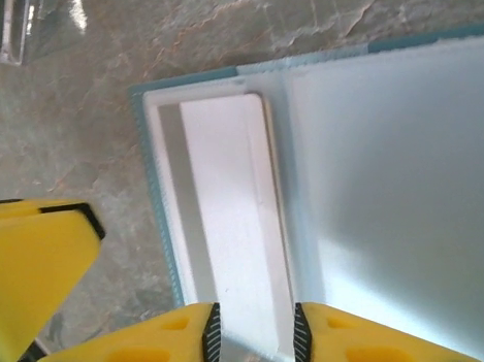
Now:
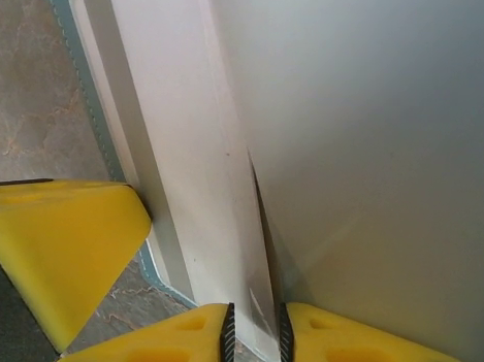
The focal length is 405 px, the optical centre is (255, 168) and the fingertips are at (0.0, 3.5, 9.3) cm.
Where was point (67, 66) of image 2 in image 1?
[129, 127]
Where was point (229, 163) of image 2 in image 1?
[261, 210]
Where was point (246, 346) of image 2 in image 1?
[264, 354]
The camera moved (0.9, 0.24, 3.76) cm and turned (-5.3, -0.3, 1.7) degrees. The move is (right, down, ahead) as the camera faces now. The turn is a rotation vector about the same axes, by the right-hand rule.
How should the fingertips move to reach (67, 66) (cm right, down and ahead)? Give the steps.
Same point in image 1: (129, 127)
Lens distortion: small
With the camera's turn undone = (129, 127) rotated by (5.3, 0.3, -1.7) degrees = (128, 93)
Shift in x = 128 − 67 = 61 px
Pixels from centre = 128 − 255 = -127 px
Depth = (focal length × move right − pixels from centre × move ahead) ÷ shift = (405 × 0.9 − (-127) × 3.76) ÷ 61 = (364.5 − (-477.52)) ÷ 61 = 842.02 ÷ 61 = 13.8 cm
Right of the camera = (x − centre x) × depth ÷ focal length = (67 − 255) × 13.8 ÷ 405 = -6.4 cm
Down from the camera = (y − centre y) × depth ÷ focal length = (66 − 168) × 13.8 ÷ 405 = -3.5 cm
From the fingertips = (right, down, depth) − fingertips = (-6.4, -3.5, 13.8) − (0.0, 3.5, 9.3) = (-6.4, -7.0, 4.5) cm
Between the fingers? no
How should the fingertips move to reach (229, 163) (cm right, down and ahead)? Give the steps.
Same point in image 1: (261, 210)
Lens distortion: small
With the camera's turn undone = (261, 210) rotated by (5.3, 0.3, -1.7) degrees = (264, 172)
Shift in x = 264 − 229 = 35 px
Pixels from centre = 264 − 255 = 9 px
Depth = (focal length × move right − pixels from centre × move ahead) ÷ shift = (405 × 0.9 − 9 × 3.76) ÷ 35 = (364.5 − 33.84) ÷ 35 = 330.66 ÷ 35 = 9.4 cm
Right of the camera = (x − centre x) × depth ÷ focal length = (229 − 255) × 9.4 ÷ 405 = -0.6 cm
Down from the camera = (y − centre y) × depth ÷ focal length = (163 − 168) × 9.4 ÷ 405 = -0.1 cm
From the fingertips = (right, down, depth) − fingertips = (-0.6, -0.1, 9.4) − (0.0, 3.5, 9.3) = (-0.6, -3.6, 0.1) cm
Between the fingers? no
